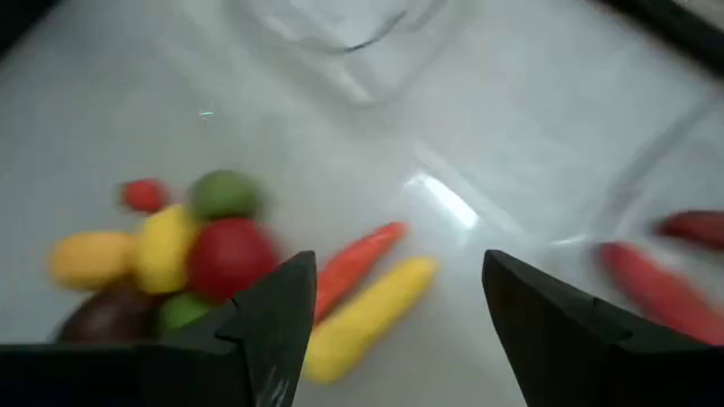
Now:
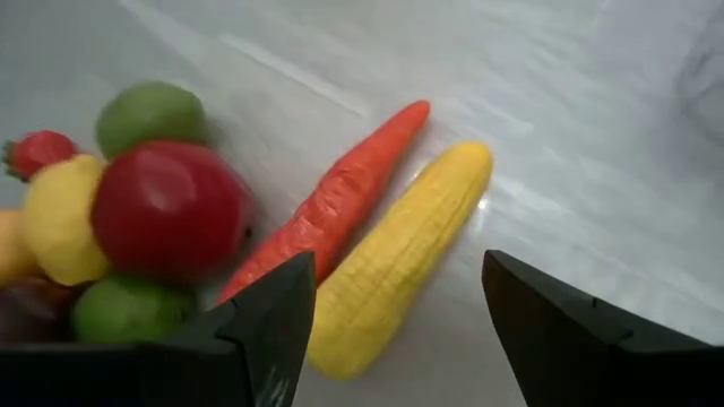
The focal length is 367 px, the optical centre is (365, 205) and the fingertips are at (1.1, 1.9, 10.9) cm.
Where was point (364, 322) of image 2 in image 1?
[342, 355]
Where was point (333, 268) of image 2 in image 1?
[326, 317]
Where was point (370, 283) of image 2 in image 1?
[348, 334]
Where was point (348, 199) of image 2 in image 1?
[341, 280]
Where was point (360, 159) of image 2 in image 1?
[351, 256]
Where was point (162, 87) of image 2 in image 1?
[236, 180]
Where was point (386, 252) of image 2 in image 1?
[360, 319]
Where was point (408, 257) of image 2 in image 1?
[373, 324]
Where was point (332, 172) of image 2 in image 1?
[334, 259]
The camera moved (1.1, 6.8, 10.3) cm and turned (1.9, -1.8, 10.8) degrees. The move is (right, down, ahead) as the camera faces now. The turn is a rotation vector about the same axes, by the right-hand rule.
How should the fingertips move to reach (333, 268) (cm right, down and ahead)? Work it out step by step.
In image 1: (326, 317)
Lens distortion: small
Corrected for the turn = (326, 317) rotated by (-1.9, 1.8, -10.8) degrees = (360, 334)
Disparity in y = 334 - 268 = 66 px
Pixels from centre = 334 - 205 = 129 px
Depth = (focal length * move down - pixels from centre * move ahead) / disparity = (367 * 6.8 - 129 * 10.3) / 66 = (2495.6 - 1328.7) / 66 = 1166.9 / 66 = 17.7 cm
Right of the camera = (x - centre x) * depth / focal length = (333 - 365) * 17.7 / 367 = -1.5 cm
Down from the camera = (y - centre y) * depth / focal length = (268 - 205) * 17.7 / 367 = 3.0 cm
From the fingertips = (right, down, depth) - fingertips = (-1.5, 3.0, 17.7) - (1.1, 1.9, 10.9) = (-2.6, 1.1, 6.8) cm
Between the fingers? no
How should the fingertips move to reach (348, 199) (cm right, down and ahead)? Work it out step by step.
In image 1: (341, 280)
Lens distortion: small
Corrected for the turn = (341, 280) rotated by (-1.9, 1.8, -10.8) degrees = (368, 295)
Disparity in y = 295 - 199 = 96 px
Pixels from centre = 295 - 205 = 90 px
Depth = (focal length * move down - pixels from centre * move ahead) / disparity = (367 * 6.8 - 90 * 10.3) / 96 = (2495.6 - 927) / 96 = 1568.6 / 96 = 16.3 cm
Right of the camera = (x - centre x) * depth / focal length = (348 - 365) * 16.3 / 367 = -0.8 cm
Down from the camera = (y - centre y) * depth / focal length = (199 - 205) * 16.3 / 367 = -0.3 cm
From the fingertips = (right, down, depth) - fingertips = (-0.8, -0.3, 16.3) - (1.1, 1.9, 10.9) = (-1.9, -2.2, 5.4) cm
Between the fingers? no
